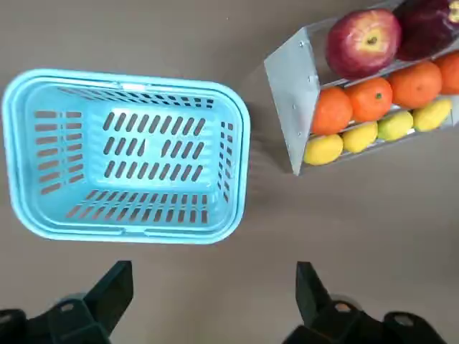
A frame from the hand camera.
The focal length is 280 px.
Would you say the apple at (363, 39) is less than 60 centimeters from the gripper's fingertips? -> Yes
